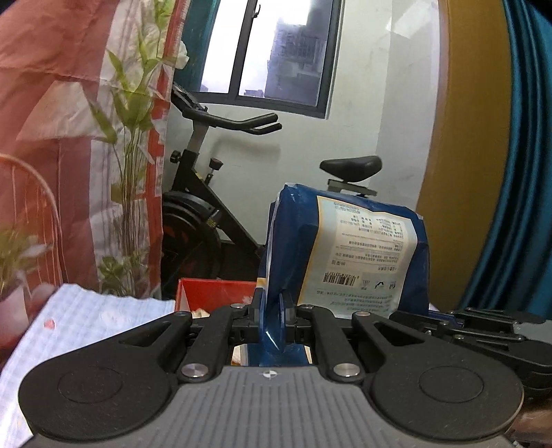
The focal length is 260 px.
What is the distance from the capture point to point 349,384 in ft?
0.173

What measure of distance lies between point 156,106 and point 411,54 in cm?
101.9

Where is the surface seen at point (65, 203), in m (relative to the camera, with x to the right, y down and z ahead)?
(-0.458, -0.069, 0.434)

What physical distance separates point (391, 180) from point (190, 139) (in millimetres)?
848

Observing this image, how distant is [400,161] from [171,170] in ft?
3.140

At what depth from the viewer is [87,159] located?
47.6cm

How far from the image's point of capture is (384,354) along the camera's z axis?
61 millimetres

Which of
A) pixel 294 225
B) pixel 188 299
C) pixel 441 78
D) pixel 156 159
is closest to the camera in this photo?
pixel 294 225

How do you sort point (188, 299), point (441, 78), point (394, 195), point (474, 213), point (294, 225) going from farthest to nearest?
point (394, 195) → point (474, 213) → point (441, 78) → point (188, 299) → point (294, 225)

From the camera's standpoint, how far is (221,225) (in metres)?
1.071

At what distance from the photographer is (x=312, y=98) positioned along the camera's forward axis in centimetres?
125.3

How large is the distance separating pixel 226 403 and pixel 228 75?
154.7 centimetres

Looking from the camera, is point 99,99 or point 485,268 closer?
point 99,99

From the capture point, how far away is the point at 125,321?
0.399 metres

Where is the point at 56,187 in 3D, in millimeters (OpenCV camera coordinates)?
(-452, -98, 392)

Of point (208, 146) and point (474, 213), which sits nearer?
point (474, 213)

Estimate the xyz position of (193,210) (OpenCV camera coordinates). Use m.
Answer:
(-0.324, -0.096, 1.023)

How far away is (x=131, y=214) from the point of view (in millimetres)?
737

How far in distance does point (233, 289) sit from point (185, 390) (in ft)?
1.034

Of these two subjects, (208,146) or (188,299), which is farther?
(208,146)

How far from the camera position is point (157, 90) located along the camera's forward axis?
68.8 cm

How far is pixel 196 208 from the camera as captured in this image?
3.359 feet

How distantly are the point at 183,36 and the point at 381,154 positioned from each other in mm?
1365
